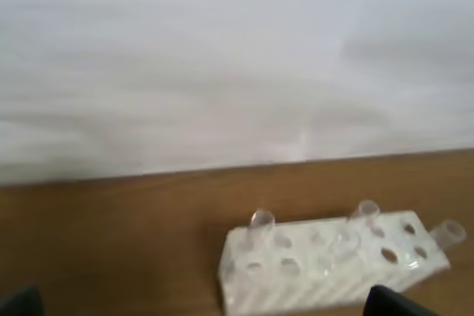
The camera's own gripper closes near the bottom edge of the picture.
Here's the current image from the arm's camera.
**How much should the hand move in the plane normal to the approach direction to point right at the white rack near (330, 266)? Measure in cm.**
Shift 10.3 centimeters to the right and 10.8 centimeters down.

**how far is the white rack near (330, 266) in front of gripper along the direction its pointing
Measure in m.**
The white rack near (330, 266) is 0.146 meters ahead.

